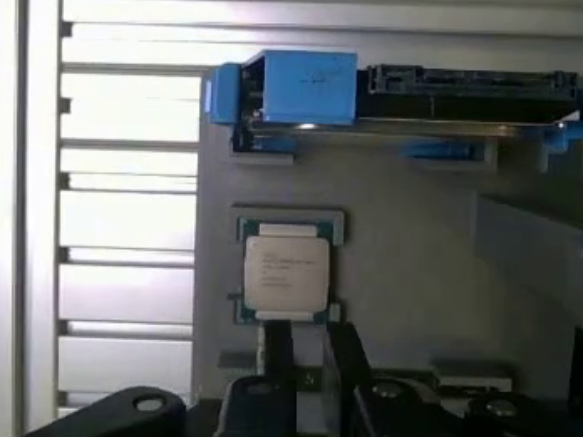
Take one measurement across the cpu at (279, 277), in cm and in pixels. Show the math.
Physical size: about 4.3 cm
Edge pixels: (243, 277), (329, 277)
Apparent size = 329 - 243 = 86 px
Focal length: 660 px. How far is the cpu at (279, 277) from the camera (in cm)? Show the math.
Distance from the camera = focal length * physical size / apparent size = 660 * 4.3 / 86 = 33.0 cm
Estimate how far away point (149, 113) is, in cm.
34.8
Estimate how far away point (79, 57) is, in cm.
34.7
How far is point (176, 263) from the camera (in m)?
0.352
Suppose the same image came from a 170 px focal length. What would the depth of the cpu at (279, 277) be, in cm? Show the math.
Distance from the camera = focal length * physical size / apparent size = 170 * 4.3 / 86 = 8.5 cm
